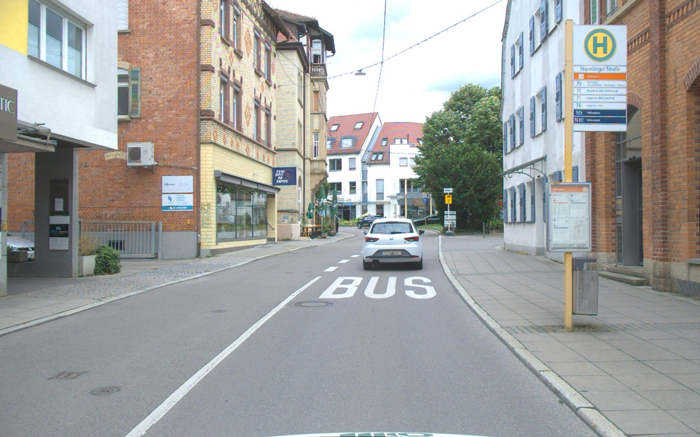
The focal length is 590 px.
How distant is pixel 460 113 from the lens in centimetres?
5920

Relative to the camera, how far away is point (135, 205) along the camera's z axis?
22244 millimetres

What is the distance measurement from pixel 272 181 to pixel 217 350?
2439cm

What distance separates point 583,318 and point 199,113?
17081 millimetres

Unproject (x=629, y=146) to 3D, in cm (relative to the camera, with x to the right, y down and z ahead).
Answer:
(650, -154, 1400)

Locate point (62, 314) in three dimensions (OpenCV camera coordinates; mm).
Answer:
(-4750, 1534, 9544)

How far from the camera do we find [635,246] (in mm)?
13521

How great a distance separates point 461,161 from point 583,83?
33.0 m

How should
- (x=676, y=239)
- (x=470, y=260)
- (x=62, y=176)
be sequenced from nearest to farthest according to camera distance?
(x=676, y=239) → (x=62, y=176) → (x=470, y=260)

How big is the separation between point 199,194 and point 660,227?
1583 cm

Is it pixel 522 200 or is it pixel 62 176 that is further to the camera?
pixel 522 200

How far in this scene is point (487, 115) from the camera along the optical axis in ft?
174

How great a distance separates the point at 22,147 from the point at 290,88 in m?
28.8

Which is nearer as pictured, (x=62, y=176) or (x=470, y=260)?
(x=62, y=176)

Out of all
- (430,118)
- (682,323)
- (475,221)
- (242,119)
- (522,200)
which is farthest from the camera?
(430,118)

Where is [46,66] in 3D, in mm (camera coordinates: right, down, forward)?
(-6349, -2910, 12096)

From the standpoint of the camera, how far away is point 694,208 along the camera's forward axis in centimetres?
1038

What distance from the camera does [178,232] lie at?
2199 centimetres

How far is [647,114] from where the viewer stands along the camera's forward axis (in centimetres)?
1197

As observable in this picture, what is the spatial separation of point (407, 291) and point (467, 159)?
30.3m

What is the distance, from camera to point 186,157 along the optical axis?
869 inches

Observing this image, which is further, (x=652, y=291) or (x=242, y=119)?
(x=242, y=119)

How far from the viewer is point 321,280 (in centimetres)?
1451
